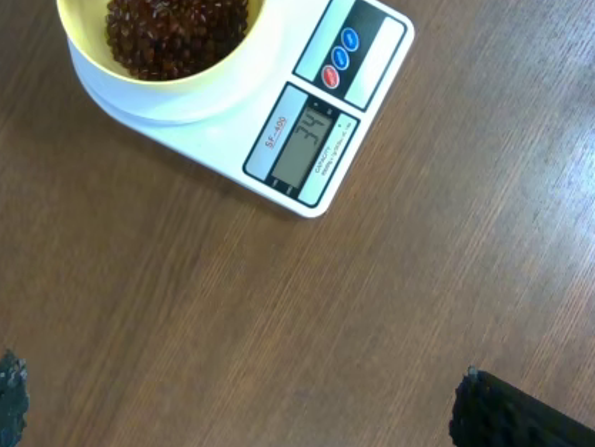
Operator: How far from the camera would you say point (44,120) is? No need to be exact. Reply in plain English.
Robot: Around 32 centimetres.
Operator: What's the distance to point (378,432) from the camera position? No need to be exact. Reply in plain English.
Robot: The camera is 31 centimetres from point (378,432).
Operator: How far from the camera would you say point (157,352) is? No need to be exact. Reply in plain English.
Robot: That's 31 centimetres.
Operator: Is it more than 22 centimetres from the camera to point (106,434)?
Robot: yes
